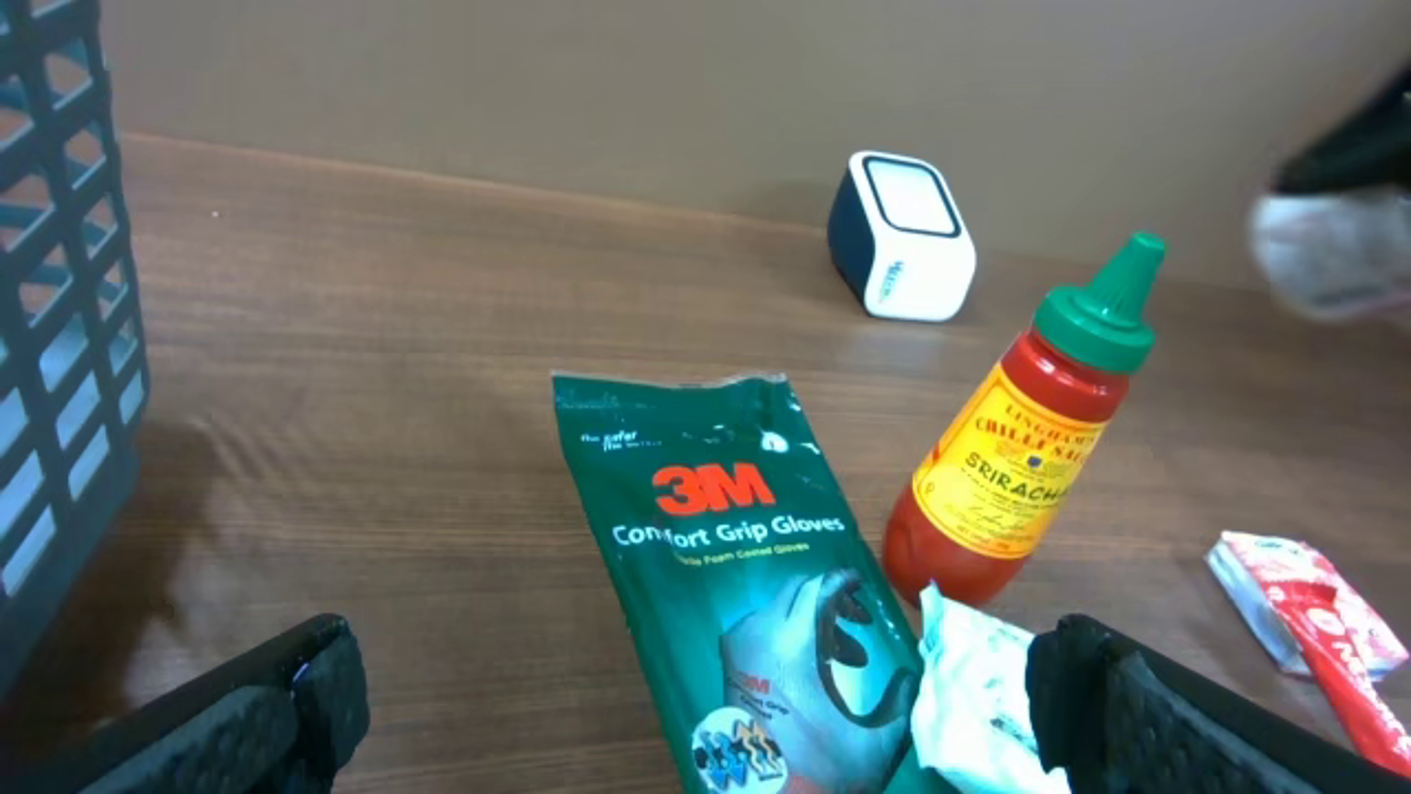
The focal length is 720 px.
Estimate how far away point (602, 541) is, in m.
0.299
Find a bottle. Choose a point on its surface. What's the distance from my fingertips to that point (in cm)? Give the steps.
Where the fingertips would meet: pixel (700, 651), depth: about 9.5 cm
Bottle: pixel (993, 481), depth: about 29.1 cm
Forward = object depth - fingertip depth = 29.1 - 9.5 = 19.6 cm
Right of the fingertips: about 11.7 cm
Down from the fingertips: about 0.0 cm
Distance = sqrt(forward^2 + right^2 + down^2) = sqrt(19.6^2 + 11.7^2 + 0.0^2) = 22.8 cm
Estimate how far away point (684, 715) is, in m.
0.241
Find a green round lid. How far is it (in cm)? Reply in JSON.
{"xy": [1090, 323], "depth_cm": 25.5}
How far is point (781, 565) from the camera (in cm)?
31.2
